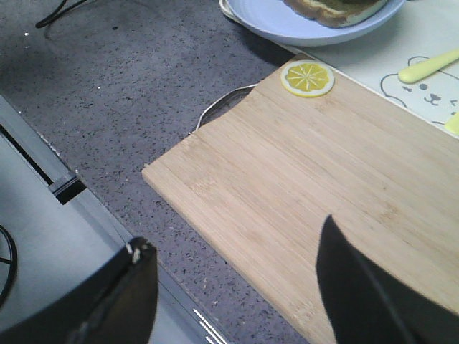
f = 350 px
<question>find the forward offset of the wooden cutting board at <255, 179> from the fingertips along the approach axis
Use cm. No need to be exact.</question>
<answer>About 20 cm.</answer>
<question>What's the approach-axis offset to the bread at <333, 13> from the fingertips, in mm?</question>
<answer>Something like 361 mm.</answer>
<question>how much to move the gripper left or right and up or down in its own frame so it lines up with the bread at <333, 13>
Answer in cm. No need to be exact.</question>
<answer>The in-plane displacement from the gripper axis to the bread at <333, 13> amounts to 12 cm to the right and 9 cm up.</answer>
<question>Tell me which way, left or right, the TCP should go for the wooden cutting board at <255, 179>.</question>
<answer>I'd say right.</answer>
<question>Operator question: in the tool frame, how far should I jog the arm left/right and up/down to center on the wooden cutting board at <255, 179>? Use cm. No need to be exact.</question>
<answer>Go 2 cm to the right and 6 cm down.</answer>
